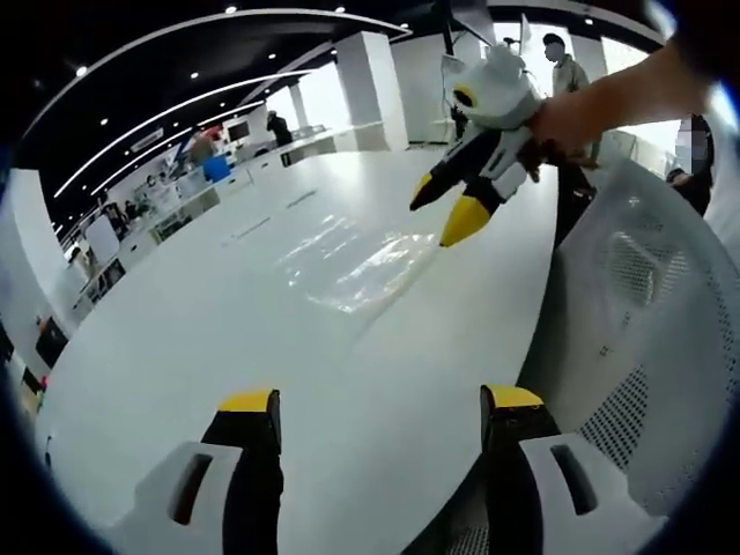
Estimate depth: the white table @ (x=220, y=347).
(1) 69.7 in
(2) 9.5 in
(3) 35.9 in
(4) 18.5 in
2
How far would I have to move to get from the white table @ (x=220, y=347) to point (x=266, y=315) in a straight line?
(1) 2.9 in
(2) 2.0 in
1
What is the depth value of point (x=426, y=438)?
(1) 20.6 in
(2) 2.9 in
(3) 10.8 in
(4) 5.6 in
4
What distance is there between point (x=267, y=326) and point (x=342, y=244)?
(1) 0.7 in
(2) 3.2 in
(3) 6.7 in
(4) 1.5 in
3
